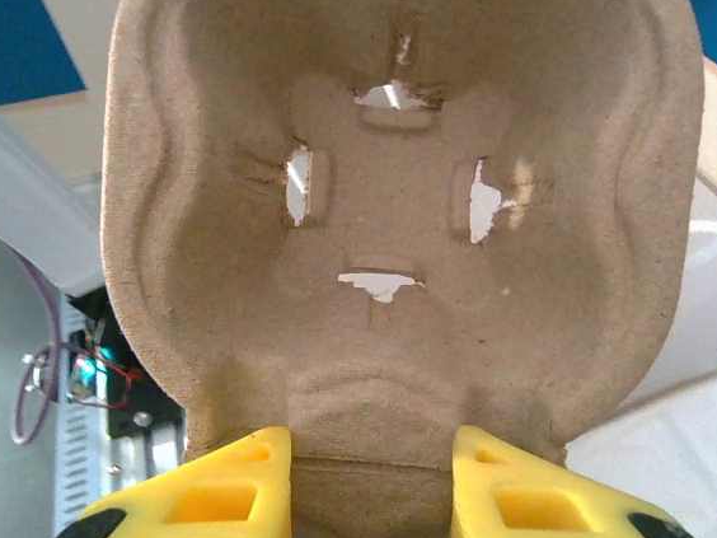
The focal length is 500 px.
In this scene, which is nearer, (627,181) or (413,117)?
(627,181)

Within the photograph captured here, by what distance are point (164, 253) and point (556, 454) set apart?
0.08 metres

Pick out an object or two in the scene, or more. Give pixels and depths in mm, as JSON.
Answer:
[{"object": "tray", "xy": [396, 201], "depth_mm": 123}]

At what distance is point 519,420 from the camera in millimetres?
94

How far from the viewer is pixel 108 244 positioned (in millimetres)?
84

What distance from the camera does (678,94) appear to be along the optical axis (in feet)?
0.27

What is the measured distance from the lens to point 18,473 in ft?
1.54

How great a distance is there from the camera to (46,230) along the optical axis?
37.2cm

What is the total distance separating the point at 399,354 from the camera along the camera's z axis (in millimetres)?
94

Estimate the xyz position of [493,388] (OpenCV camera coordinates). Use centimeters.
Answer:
(2.6, 2.3, 9.5)

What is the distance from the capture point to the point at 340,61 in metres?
0.11

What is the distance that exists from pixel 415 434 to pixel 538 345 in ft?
0.10

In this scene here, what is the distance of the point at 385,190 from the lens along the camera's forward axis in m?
0.12

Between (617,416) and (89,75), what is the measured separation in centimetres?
69.0

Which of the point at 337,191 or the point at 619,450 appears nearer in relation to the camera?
the point at 337,191

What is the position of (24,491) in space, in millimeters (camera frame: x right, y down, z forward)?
(-308, 206, 459)

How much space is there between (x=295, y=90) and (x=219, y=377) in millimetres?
67

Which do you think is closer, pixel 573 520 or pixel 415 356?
pixel 573 520
